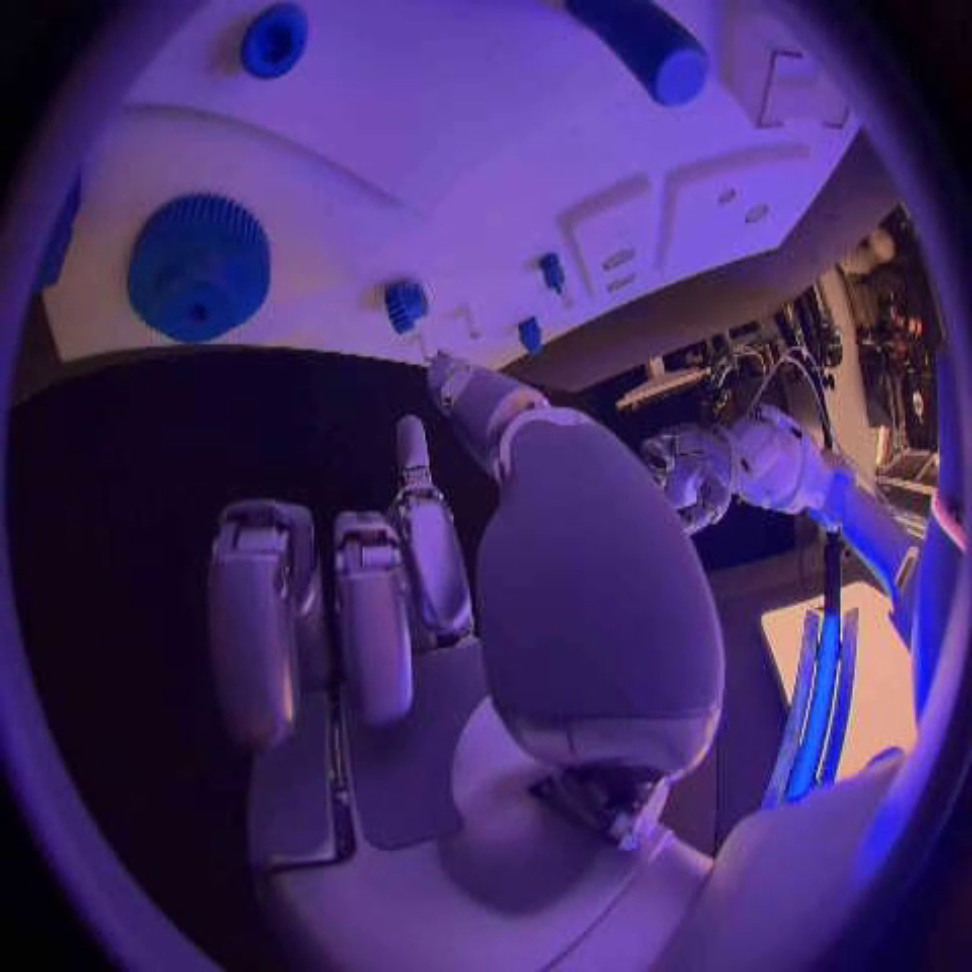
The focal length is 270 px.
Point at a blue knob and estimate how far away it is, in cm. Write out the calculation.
Pixel: (406, 304)
Opposite edges: (407, 280), (407, 333)
Size in the image = 333 − 280 = 53 px
Real size ≈ 2.6 cm
Distance = focal length × real size ÷ size in the image = 270 × 2.6 ÷ 53 = 13.2 cm
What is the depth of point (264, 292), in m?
0.086
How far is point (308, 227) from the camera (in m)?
0.083
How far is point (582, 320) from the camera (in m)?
0.276
